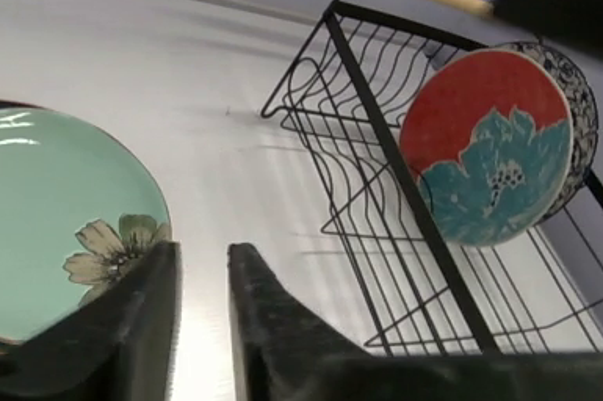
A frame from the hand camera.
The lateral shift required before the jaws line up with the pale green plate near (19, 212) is 14.0 cm to the left.
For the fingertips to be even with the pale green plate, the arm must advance 18.1 cm.
